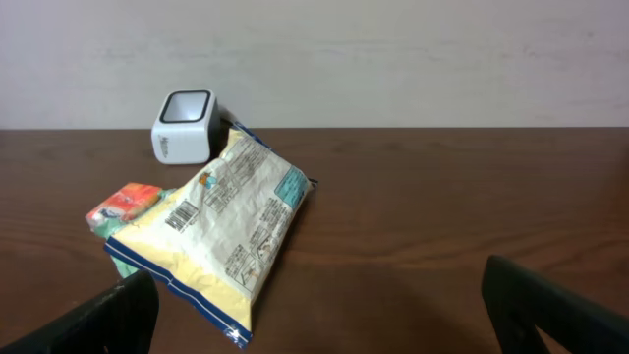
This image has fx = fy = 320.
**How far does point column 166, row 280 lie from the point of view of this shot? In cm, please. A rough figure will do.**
25 centimeters.

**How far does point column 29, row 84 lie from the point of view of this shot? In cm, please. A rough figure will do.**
Roughly 61 centimeters from the viewpoint.

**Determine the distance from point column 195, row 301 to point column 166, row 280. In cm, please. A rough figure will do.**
approx 3 centimeters

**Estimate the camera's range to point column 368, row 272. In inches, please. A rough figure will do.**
The camera is 12 inches from point column 368, row 272.

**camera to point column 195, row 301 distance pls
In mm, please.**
248 millimeters, roughly.

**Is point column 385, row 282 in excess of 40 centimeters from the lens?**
No

